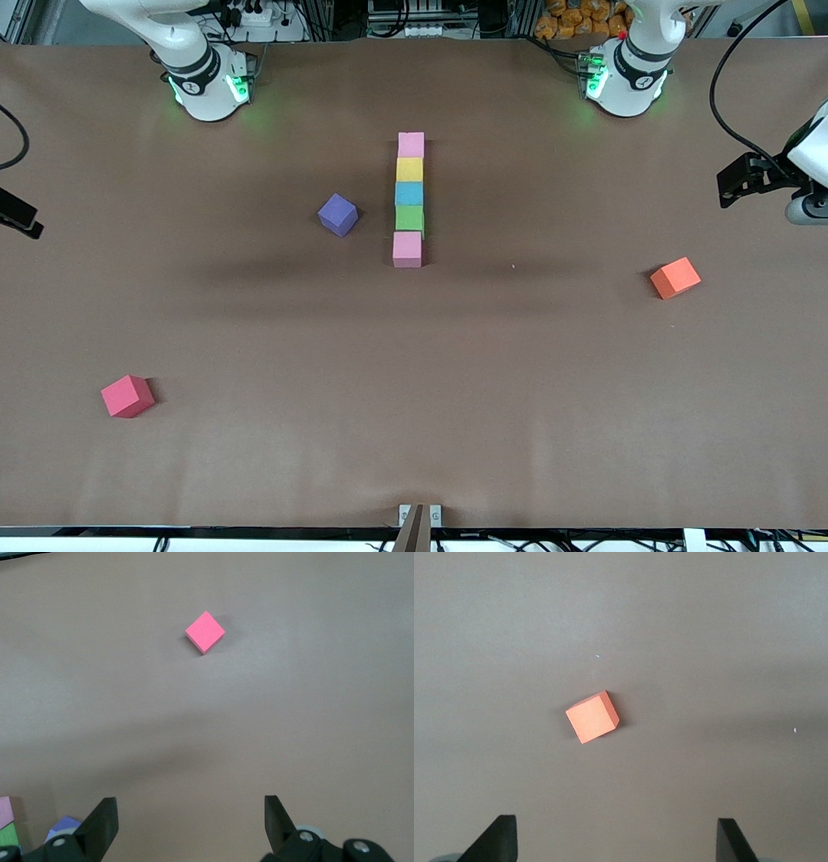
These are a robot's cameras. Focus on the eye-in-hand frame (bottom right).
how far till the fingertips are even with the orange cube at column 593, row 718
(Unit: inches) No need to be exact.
14 inches
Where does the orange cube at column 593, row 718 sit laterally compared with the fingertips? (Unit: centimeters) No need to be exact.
left: 6 centimeters
